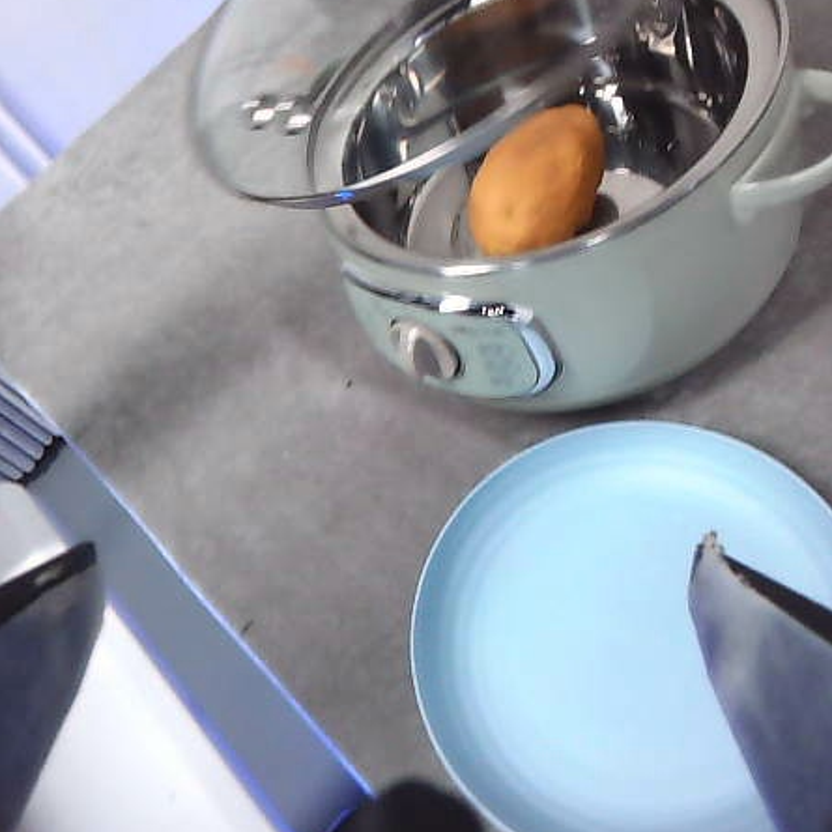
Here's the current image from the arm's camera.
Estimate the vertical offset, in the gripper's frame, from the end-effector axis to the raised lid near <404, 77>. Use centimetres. Up by 7 centimetres
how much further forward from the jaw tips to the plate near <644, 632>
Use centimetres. Approximately 20 centimetres
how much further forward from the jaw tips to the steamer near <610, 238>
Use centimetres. Approximately 23 centimetres
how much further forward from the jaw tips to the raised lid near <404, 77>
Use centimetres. Approximately 41 centimetres
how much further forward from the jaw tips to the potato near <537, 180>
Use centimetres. Approximately 32 centimetres
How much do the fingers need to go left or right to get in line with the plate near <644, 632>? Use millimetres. Right by 111 millimetres
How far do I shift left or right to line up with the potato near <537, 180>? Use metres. Right by 0.07 metres
